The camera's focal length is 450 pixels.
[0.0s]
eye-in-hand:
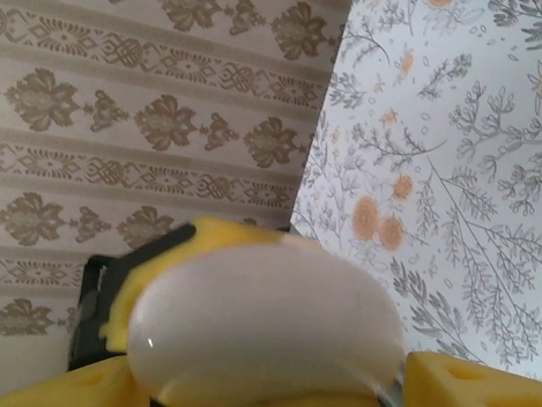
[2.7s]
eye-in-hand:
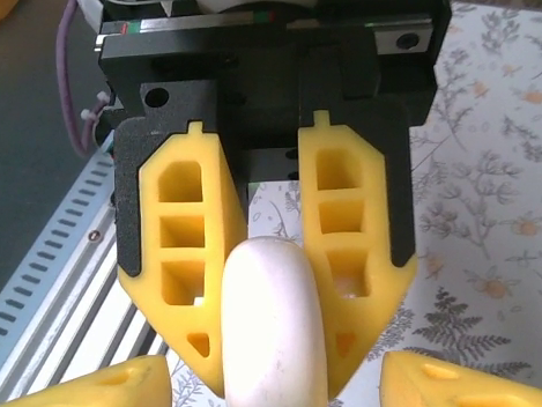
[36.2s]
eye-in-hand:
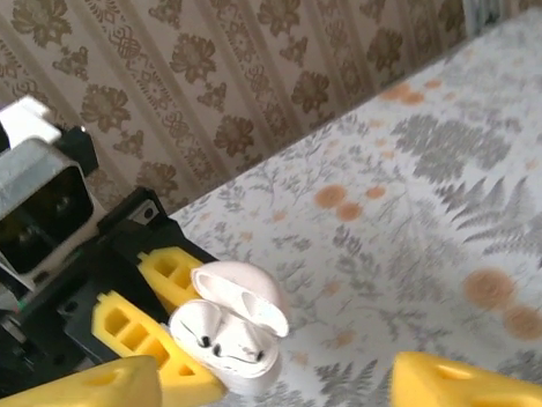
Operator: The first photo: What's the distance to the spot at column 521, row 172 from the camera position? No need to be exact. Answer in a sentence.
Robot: The image puts the spot at column 521, row 172 at a depth of 27 cm.
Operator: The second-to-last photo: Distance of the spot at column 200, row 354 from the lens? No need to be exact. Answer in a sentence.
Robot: The spot at column 200, row 354 lies at roughly 10 cm from the camera.
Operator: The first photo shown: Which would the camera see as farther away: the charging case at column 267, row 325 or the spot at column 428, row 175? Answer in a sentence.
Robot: Between the charging case at column 267, row 325 and the spot at column 428, row 175, the greater distance from the camera belongs to the spot at column 428, row 175.
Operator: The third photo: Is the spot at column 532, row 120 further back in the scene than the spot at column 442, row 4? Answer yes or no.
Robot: no
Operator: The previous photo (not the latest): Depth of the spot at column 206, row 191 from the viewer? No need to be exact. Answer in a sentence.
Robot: Looking through the camera, the spot at column 206, row 191 is about 11 cm away.
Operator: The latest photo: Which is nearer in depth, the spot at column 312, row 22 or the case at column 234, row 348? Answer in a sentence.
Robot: In the depth comparison of the spot at column 312, row 22 and the case at column 234, row 348, the closer one is the case at column 234, row 348.
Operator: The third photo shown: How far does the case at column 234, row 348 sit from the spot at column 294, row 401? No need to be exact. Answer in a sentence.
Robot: The distance from the spot at column 294, row 401 to the case at column 234, row 348 is 24 cm.
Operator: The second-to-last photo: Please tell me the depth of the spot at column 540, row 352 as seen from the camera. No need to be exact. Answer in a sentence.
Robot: The spot at column 540, row 352 has a depth from the camera of 29 cm.
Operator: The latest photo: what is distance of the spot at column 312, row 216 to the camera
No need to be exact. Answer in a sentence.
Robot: The z-distance from the camera to the spot at column 312, row 216 is 54 cm.
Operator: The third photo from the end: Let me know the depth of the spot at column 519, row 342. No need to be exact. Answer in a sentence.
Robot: The depth of the spot at column 519, row 342 is 26 cm.
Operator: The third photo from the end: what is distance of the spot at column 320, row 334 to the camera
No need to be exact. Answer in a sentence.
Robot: The spot at column 320, row 334 has a depth from the camera of 7 cm.
